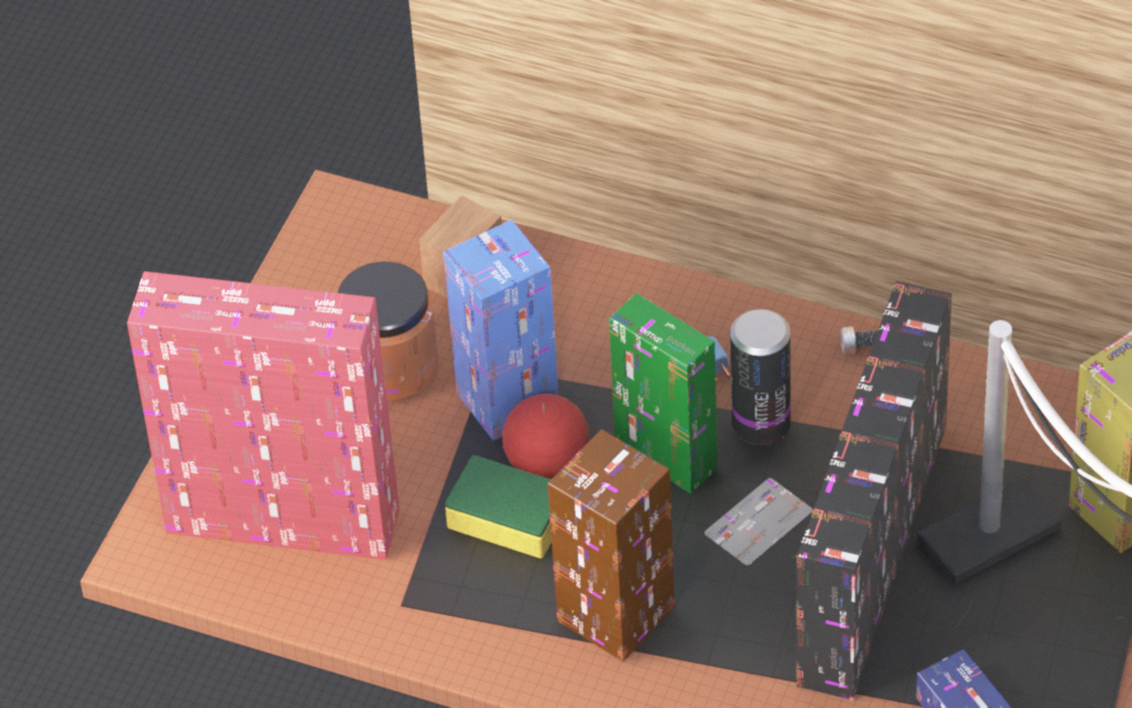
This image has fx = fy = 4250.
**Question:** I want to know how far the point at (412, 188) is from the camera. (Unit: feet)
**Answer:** It's roughly 16.7ft from the lens.

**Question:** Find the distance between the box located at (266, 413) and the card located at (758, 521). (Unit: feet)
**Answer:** About 1.5ft, straight-line.

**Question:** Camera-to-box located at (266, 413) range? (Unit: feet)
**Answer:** I'd estimate 11.9ft.

